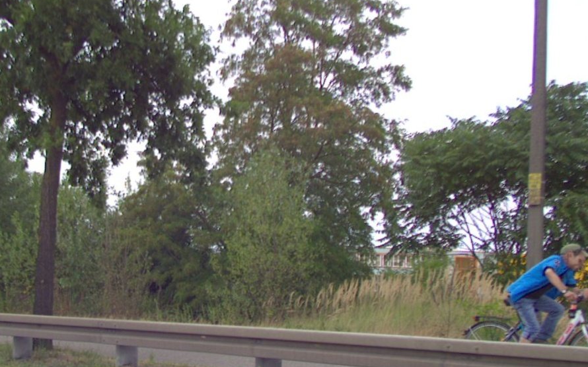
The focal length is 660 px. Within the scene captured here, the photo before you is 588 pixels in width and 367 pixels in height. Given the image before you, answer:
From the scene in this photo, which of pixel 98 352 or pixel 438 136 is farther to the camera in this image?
pixel 438 136

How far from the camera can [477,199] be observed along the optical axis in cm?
1719

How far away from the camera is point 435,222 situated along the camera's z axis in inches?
602

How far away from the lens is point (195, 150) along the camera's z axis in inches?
394

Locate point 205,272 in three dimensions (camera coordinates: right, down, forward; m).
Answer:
(-2.94, 2.86, 21.92)

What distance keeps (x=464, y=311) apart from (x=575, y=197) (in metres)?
3.83

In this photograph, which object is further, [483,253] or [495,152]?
[483,253]

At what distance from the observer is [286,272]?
1838cm

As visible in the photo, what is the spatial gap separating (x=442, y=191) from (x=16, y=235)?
10839 millimetres

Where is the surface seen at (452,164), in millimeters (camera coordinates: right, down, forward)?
(3232, -357, 15124)

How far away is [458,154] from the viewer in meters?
15.2

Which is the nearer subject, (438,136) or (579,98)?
(579,98)

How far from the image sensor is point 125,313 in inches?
663

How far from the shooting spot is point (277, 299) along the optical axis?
51.2 feet

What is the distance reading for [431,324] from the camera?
12063 mm

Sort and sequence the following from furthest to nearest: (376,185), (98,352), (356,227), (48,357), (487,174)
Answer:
1. (356,227)
2. (376,185)
3. (487,174)
4. (48,357)
5. (98,352)

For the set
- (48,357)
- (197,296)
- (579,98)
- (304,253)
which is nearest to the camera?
(48,357)

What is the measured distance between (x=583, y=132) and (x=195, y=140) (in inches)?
352

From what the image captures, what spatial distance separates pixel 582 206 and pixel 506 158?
1.62 meters

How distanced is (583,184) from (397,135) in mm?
12742

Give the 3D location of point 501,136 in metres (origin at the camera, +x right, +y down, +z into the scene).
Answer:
(4.26, -0.91, 15.50)

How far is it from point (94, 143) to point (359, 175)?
44.6ft

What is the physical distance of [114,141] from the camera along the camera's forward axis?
33.9ft
